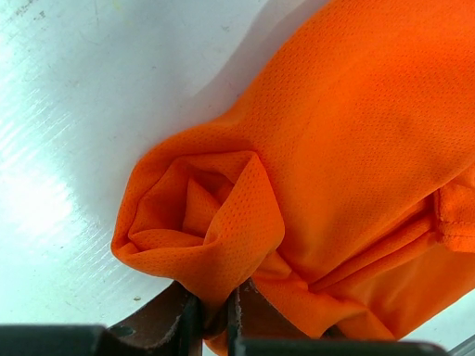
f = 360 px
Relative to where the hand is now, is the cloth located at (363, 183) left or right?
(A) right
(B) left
A
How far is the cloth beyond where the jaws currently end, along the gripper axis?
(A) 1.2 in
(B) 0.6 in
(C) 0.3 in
A
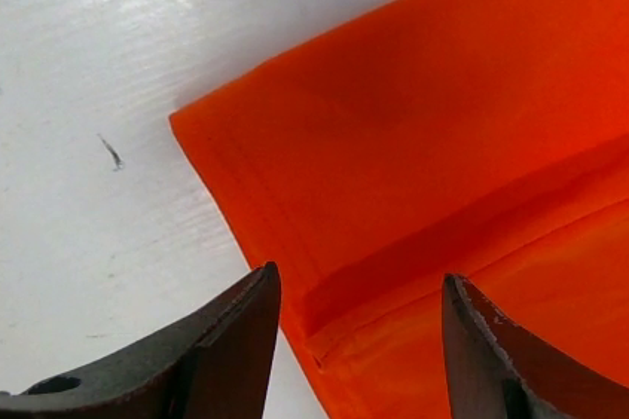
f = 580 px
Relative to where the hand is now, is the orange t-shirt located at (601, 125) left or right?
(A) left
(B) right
B
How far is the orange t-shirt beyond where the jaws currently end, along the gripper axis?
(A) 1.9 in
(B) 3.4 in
B
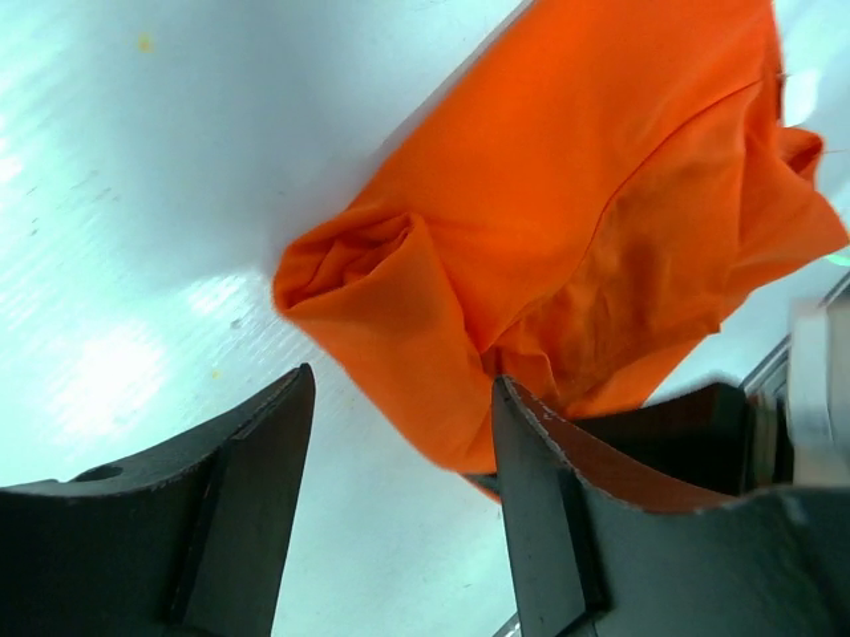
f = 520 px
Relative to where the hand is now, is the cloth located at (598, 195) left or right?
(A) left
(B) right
B
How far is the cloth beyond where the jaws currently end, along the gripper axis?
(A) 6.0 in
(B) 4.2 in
B
